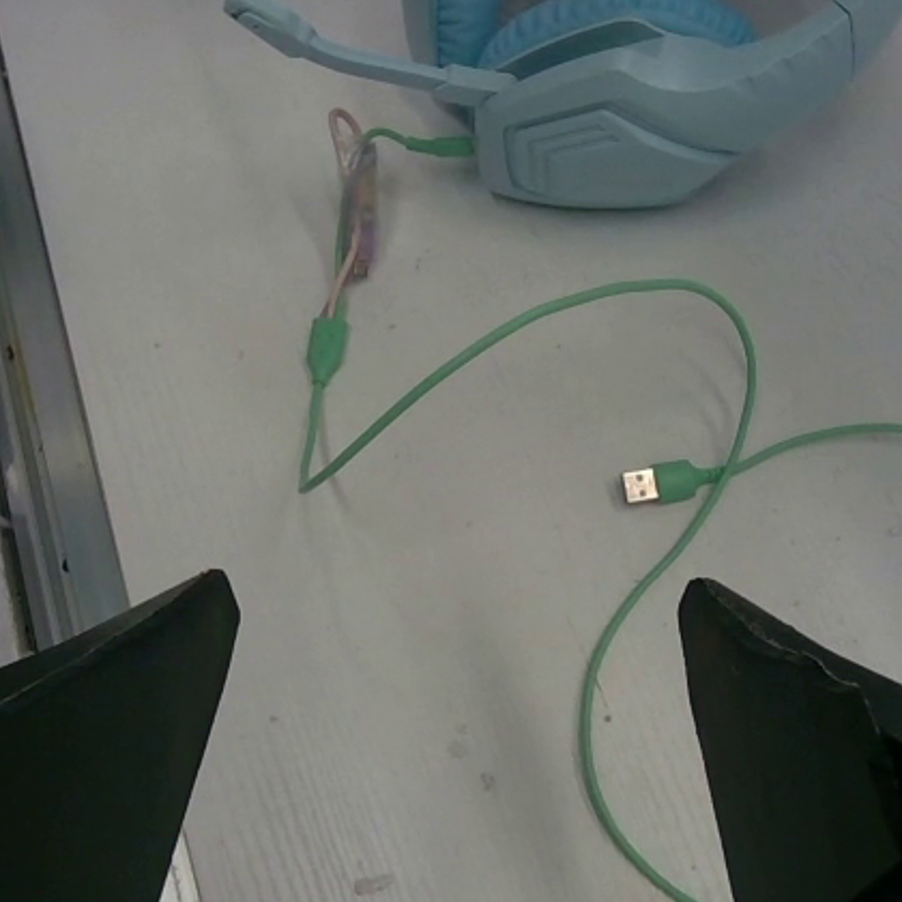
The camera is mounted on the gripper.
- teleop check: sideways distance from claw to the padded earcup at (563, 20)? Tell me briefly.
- Close to 3.1 cm right.
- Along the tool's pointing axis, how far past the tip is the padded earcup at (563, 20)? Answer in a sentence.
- I'd say 25.0 cm.
